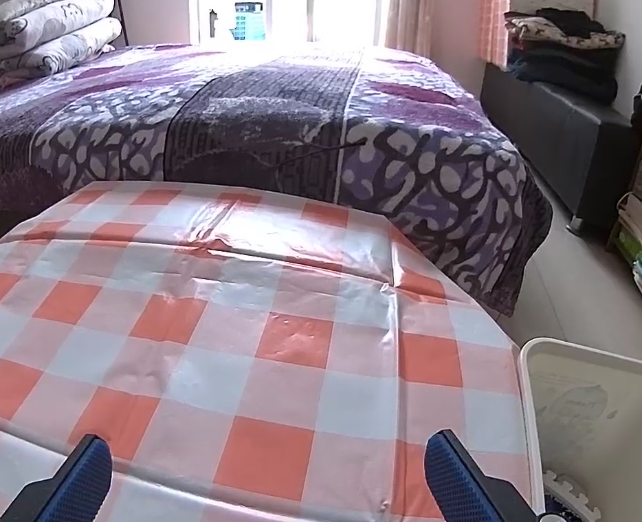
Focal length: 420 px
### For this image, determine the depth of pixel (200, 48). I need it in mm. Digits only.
1508

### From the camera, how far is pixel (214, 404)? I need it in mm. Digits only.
279

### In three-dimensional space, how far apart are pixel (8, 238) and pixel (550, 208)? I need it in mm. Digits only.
800

